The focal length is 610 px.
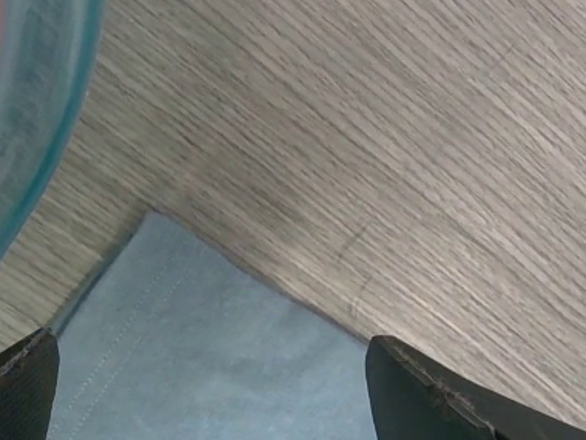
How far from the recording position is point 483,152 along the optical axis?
20.0 centimetres

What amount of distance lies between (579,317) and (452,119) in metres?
0.084

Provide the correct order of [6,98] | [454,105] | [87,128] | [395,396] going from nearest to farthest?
[6,98]
[395,396]
[87,128]
[454,105]

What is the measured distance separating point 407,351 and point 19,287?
118 mm

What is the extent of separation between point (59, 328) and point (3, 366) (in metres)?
0.073

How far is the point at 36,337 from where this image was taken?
0.134 metres

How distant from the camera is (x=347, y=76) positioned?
7.38 inches

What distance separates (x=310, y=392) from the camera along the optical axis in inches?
7.95

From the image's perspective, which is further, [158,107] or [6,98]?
[158,107]

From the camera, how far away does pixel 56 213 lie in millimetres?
176

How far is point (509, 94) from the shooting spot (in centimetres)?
19.9

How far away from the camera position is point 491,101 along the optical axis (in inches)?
7.78

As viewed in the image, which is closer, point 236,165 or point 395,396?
point 395,396

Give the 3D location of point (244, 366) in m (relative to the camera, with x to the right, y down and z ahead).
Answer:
(-0.016, 0.048, 0.196)

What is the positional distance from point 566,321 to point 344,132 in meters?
0.104

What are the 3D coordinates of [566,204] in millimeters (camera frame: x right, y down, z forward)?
(89, -5, 209)

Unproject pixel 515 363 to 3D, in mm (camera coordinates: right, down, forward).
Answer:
(77, 50, 216)

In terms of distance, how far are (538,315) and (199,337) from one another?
116 millimetres

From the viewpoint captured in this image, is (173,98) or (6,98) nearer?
(6,98)

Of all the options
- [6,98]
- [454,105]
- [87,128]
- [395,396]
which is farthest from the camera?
[454,105]

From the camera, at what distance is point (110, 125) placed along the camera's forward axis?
175 mm

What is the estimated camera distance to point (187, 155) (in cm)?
18.1

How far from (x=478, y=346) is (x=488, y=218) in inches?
1.75
